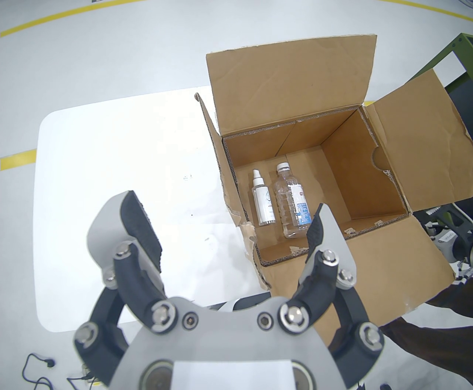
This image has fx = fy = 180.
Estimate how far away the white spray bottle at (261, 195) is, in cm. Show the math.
True size ≈ 13.7 cm
Edge pixels: (256, 169), (267, 224)
Size in the image = √((267 − 256)² + (224 − 169)²) = 56 px
Distance from the camera = focal length × true size / size in the image = 180 × 13.7 / 56 = 44.0 cm
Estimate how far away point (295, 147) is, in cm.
46.6
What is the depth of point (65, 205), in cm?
43.0
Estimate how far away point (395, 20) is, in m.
1.604
